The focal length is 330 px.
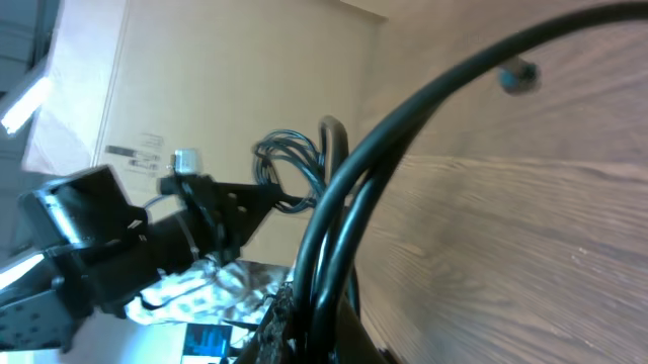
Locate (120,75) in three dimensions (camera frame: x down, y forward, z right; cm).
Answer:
(-27.7, 86.0, -52.9)

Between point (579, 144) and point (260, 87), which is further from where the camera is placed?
point (260, 87)

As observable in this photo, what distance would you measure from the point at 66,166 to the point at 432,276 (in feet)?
2.970

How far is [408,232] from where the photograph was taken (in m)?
0.615

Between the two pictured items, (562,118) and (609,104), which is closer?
(609,104)

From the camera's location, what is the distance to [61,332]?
274 mm

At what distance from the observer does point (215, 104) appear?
0.906 meters

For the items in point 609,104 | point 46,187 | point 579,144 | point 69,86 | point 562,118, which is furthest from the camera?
point 69,86

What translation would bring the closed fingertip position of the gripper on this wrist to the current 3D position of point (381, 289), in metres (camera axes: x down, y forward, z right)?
(0.192, 0.584, 0.123)

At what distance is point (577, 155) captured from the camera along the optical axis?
32.8 cm

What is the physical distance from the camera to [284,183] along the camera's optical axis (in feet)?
3.161

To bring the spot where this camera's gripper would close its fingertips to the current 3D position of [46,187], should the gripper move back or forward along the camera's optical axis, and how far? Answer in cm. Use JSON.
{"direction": "forward", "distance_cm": 16.9}

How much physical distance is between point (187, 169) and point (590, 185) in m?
0.416

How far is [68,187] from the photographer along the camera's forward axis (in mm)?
260

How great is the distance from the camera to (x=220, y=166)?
36.09 inches

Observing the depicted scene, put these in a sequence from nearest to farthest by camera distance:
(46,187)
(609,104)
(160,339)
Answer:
1. (46,187)
2. (609,104)
3. (160,339)

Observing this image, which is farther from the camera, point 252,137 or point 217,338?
point 217,338

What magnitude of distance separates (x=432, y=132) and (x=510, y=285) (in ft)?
0.985

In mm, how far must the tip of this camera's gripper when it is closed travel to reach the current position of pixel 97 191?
260

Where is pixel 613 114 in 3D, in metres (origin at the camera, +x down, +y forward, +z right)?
(-0.061, 0.302, 0.270)

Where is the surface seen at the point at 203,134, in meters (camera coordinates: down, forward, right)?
(-0.125, 0.903, -0.326)

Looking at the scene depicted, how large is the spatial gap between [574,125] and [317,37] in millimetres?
763

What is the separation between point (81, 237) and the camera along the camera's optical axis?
0.272 m

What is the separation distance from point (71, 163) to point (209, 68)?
0.430m

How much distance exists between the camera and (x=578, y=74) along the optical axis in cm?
34.2

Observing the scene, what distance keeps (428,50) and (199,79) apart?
597 mm

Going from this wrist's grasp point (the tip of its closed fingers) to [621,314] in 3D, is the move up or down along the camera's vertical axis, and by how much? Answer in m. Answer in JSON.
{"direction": "down", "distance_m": 0.077}
